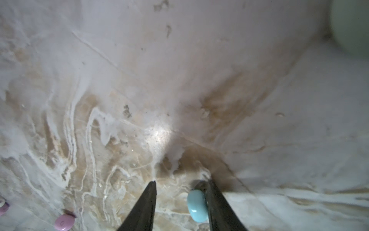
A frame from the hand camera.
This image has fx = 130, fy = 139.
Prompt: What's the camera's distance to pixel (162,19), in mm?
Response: 60 mm

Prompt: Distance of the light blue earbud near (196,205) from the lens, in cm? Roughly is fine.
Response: 9 cm

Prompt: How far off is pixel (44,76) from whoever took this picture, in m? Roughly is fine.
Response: 0.09 m

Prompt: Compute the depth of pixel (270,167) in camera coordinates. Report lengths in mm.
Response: 78 mm

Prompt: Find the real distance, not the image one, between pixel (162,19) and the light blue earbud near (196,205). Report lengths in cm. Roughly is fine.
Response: 11 cm

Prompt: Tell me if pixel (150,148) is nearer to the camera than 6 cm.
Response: no

